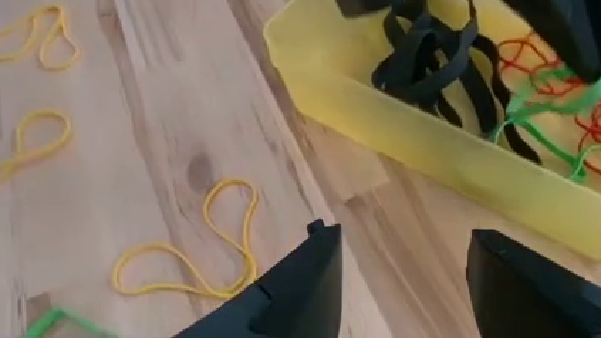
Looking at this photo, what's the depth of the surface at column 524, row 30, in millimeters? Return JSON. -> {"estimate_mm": 351}
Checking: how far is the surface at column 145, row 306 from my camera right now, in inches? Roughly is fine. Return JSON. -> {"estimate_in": 11}
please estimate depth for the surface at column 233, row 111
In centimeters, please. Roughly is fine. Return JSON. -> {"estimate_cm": 34}
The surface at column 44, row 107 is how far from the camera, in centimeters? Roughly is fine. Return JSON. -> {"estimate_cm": 36}
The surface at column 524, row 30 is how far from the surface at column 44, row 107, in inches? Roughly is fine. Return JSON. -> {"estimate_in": 15}
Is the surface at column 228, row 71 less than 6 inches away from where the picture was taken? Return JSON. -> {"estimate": false}
